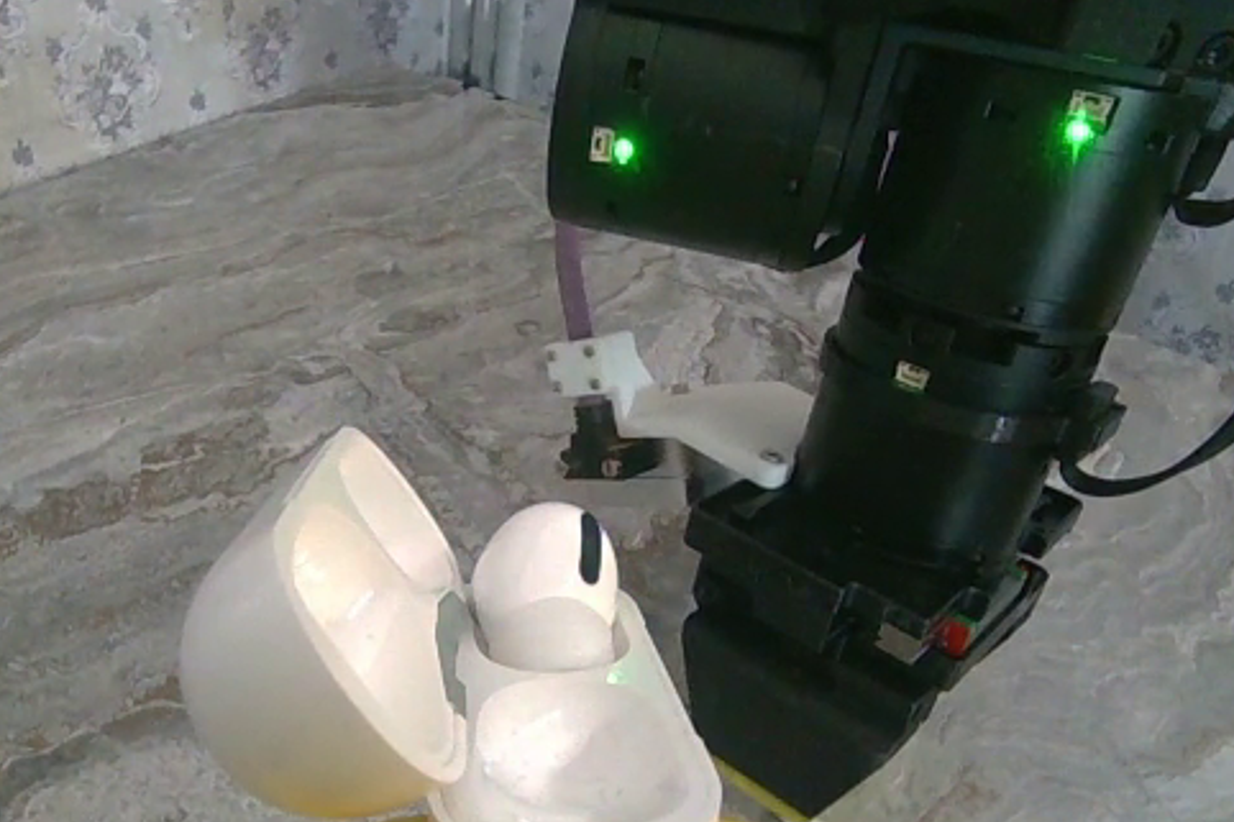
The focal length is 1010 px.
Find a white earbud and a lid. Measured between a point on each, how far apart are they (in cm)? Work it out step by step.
White earbud: pixel (549, 574), depth ≈ 9.4 cm
Lid: pixel (326, 618), depth ≈ 6.2 cm
Gap in the image plane ≈ 1.4 cm
Depth gap = 9.4 - 6.2 = 3.2 cm
Straight-line distance = √(gap in the image plane² + depth gap²) = √(1.4² + 3.2²) = 3.5 cm
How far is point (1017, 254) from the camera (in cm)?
19.7
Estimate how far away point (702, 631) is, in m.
0.256
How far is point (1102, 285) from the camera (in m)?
0.200
